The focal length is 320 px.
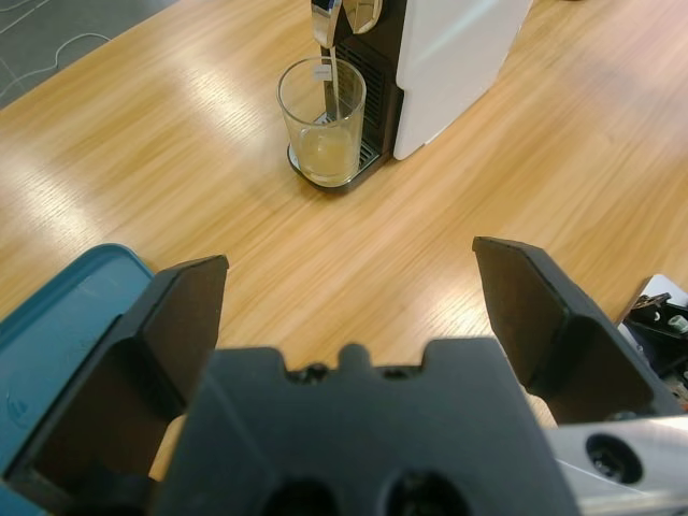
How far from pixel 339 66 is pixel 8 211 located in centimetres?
38.9

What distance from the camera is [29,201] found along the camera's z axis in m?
0.343

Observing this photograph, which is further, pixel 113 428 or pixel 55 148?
pixel 55 148

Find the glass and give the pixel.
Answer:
(323, 117)

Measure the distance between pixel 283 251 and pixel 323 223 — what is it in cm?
5.2

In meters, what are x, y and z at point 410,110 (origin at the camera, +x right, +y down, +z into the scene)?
(0.054, -0.153, 0.290)

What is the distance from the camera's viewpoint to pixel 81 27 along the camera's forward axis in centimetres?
149.6

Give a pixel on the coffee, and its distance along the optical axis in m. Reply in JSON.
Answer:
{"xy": [327, 151], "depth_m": 0.282}

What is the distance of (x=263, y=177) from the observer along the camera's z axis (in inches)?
14.06

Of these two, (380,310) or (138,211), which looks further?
(138,211)

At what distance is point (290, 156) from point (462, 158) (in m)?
0.195

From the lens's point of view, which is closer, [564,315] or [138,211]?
[564,315]

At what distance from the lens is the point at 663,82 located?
0.412m

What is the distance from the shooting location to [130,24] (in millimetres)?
1500

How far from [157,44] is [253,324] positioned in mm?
409

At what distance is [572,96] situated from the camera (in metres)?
0.400

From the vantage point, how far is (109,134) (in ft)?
1.224

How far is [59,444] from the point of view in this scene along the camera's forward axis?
0.055 meters

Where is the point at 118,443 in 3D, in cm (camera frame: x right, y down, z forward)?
(-5.0, 3.5, 6.8)
